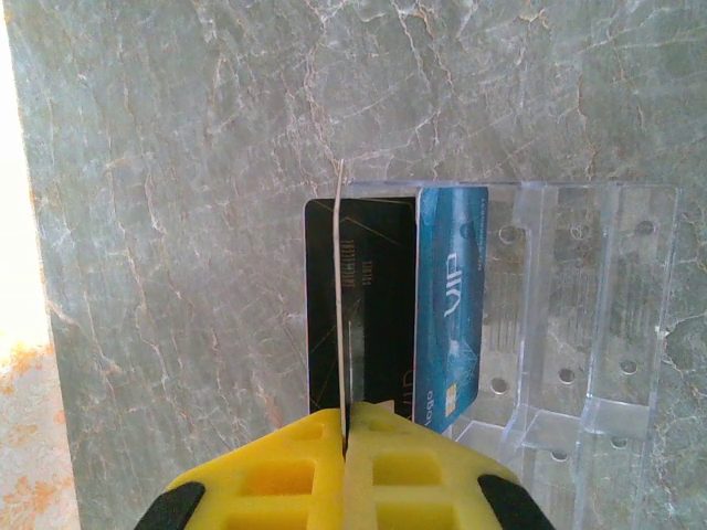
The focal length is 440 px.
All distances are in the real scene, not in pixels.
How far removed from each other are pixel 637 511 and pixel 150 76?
37.2cm

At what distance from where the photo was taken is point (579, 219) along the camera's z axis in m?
0.191

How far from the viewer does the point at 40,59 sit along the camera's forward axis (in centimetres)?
34.0

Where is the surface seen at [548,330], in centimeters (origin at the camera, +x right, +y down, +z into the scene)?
(9.5, 3.1, 20.5)

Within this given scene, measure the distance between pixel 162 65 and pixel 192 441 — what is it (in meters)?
0.273

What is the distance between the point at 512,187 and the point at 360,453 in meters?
0.166

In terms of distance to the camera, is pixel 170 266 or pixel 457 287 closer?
pixel 457 287

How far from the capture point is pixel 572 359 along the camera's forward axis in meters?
0.202

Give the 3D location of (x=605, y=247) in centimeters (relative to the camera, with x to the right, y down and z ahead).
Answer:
(11.3, -0.8, 18.9)

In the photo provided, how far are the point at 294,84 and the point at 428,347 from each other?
17.5cm

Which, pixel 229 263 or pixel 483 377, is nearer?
pixel 483 377

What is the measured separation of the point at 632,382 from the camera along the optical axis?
0.631 ft

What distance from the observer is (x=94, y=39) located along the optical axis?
12.17 inches

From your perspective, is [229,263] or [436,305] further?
[229,263]

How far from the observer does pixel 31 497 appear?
407 millimetres

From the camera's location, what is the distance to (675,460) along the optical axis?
0.626 ft

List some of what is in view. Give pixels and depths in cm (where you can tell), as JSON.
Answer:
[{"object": "blue card", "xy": [452, 299], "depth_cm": 14.7}, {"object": "thin card", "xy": [339, 287]}, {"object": "black card", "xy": [376, 299]}]

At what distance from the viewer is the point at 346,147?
236 millimetres
